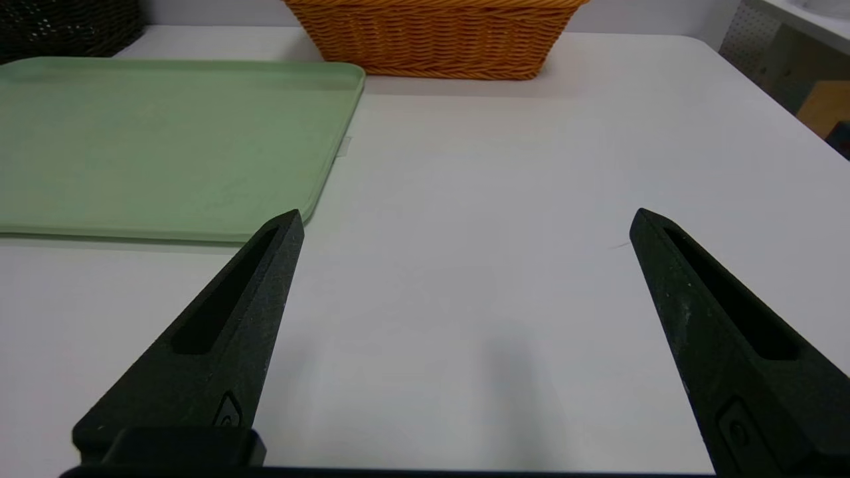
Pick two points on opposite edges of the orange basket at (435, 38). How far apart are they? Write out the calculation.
Actual span ≈ 23.8 cm
Opposite edges: (312, 39), (556, 39)
Apparent span = 556 - 312 = 244 px
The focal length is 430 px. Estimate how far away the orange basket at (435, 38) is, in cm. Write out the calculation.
Depth = focal length · actual span / apparent span = 430 · 23.8 / 244 = 41.9 cm
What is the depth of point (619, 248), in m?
0.264
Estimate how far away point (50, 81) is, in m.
0.438
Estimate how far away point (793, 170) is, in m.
0.326
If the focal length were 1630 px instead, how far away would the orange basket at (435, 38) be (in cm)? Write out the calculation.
Depth = focal length · actual span / apparent span = 1630 · 23.8 / 244 = 159.0 cm
